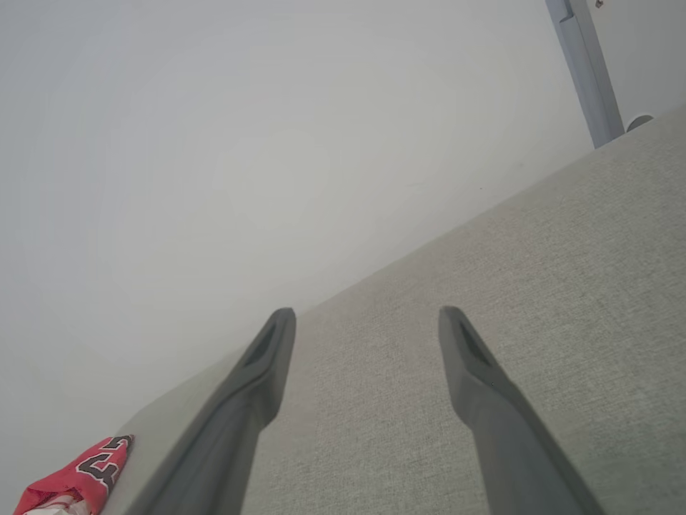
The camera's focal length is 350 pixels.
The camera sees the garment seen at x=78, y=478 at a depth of forty-five centimetres.
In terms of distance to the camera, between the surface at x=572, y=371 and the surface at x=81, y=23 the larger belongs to the surface at x=81, y=23.
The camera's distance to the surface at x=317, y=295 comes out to sixty-six centimetres.
